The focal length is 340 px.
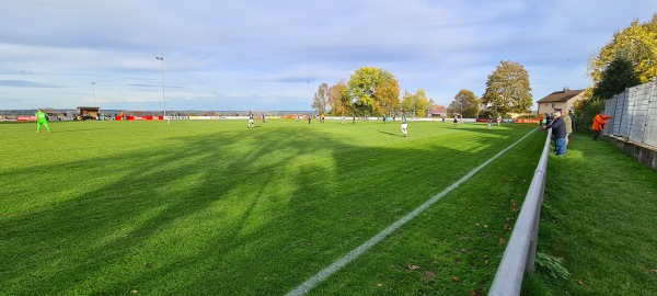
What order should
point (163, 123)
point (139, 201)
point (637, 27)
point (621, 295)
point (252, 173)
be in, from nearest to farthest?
point (621, 295)
point (139, 201)
point (252, 173)
point (637, 27)
point (163, 123)

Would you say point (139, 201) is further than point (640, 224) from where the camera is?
Yes

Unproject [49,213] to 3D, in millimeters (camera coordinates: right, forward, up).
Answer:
(-4768, 5758, -1115)

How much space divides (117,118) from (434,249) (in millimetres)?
80740

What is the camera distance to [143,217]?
5.62 metres

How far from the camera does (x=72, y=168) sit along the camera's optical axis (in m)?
10.1

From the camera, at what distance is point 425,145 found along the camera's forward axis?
1780 centimetres

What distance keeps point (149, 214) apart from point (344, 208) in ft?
11.1

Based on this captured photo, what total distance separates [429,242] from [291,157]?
29.6ft

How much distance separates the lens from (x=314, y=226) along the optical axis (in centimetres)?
518

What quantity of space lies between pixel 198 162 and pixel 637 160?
593 inches

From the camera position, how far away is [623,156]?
41.8 ft

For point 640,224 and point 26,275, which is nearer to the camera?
point 26,275

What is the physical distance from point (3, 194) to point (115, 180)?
2.04 metres

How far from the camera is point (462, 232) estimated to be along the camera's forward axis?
490 cm

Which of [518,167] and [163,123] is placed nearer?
[518,167]

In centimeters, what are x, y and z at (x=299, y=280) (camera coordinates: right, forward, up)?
(-31, 356, -140)

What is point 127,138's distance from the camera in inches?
804

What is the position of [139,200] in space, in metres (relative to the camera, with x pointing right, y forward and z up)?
(-3.76, 6.70, -1.04)

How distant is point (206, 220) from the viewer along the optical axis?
548cm

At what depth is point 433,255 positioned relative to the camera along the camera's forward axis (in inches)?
162

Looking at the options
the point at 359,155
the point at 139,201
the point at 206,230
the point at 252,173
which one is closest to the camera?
the point at 206,230

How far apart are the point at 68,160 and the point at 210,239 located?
10.0 m
